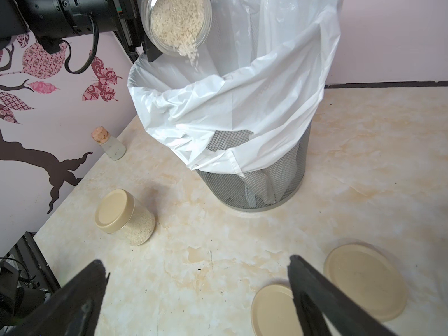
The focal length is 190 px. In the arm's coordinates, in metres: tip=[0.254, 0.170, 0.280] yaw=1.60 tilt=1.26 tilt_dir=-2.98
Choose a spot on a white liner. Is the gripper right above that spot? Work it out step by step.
White liner: pixel (240, 101)
Spot straight below the gripper: (266, 327)
Error right in the picture ≈ 0.041 m (measured parallel to the ground, though from here the point appears left of the landing spot)
Error up in the picture ≈ 0.128 m
Picture right, in the arm's axes = (cos(yaw), sin(yaw)) = (cos(1.60), sin(1.60)) = (-0.029, 1.000)
Picture up, in the arm's axes = (-sin(yaw), cos(yaw)) = (-1.000, -0.029)
Move = error right × picture right + error up × picture up = 0.041 × (-0.029, 1.000) + 0.128 × (-1.000, -0.029) = (-0.129, 0.037) m
New position = tip + move = (0.254, 0.170) + (-0.129, 0.037) = (0.125, 0.207) m
Length of the move = √((-0.129)² + 0.037²) = 0.134 m
Lined up (within 0.02 m)? 0.134 ≥ 0.02, so no
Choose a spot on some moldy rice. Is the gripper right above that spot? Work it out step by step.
Moldy rice: pixel (176, 23)
Spot straight below the gripper: (266, 327)
Error right in the picture ≈ -0.008 m
Error up in the picture ≈ 0.244 m
Picture right, in the arm's axes = (cos(yaw), sin(yaw)) = (cos(1.60), sin(1.60)) = (-0.029, 1.000)
Picture up, in the arm's axes = (-sin(yaw), cos(yaw)) = (-1.000, -0.029)
Move = error right × picture right + error up × picture up = -0.008 × (-0.029, 1.000) + 0.244 × (-1.000, -0.029) = (-0.244, -0.015) m
New position = tip + move = (0.254, 0.170) + (-0.244, -0.015) = (0.010, 0.155) m
Length of the move = √((-0.244)² + (-0.015)²) = 0.244 m
Lined up (within 0.02 m)? 0.244 ≥ 0.02, so no
